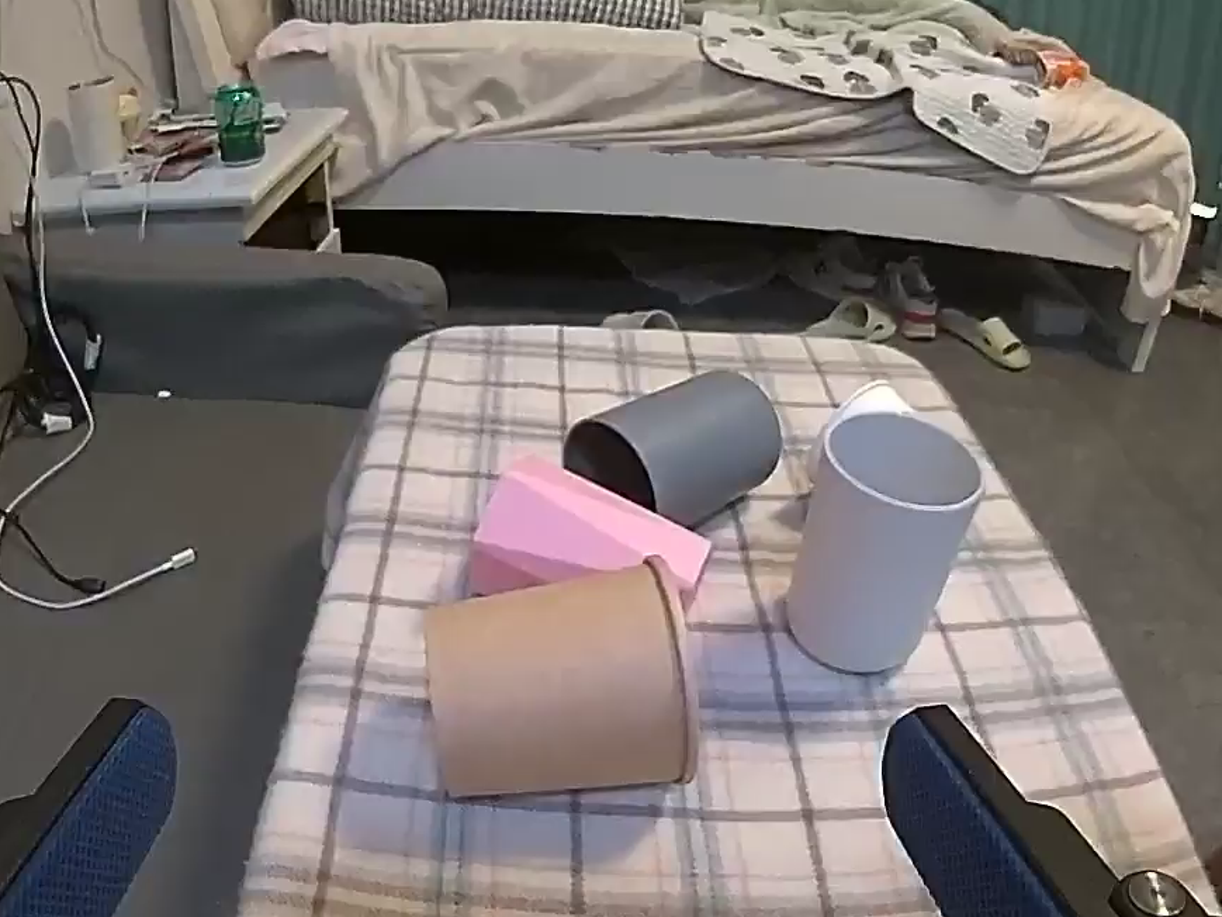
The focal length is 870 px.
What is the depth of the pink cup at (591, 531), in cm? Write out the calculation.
Actual span ~ 9.8 cm
Edges: (477, 525), (699, 537)
Apparent span = sqrt((699 - 477)**2 + (537 - 525)**2) = 222 px
Depth = focal length * actual span / apparent span = 870 * 9.8 / 222 = 38.4 cm
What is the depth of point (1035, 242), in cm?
151.6
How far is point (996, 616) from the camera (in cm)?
39.8
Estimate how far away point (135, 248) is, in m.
0.946
